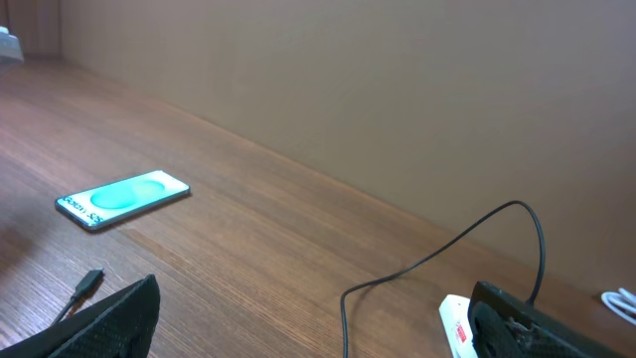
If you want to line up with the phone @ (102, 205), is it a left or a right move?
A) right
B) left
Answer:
B) left
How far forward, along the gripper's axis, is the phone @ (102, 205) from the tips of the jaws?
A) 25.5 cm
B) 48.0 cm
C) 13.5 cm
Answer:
A) 25.5 cm
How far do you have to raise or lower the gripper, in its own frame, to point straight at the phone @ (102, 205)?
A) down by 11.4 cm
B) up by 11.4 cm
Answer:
A) down by 11.4 cm
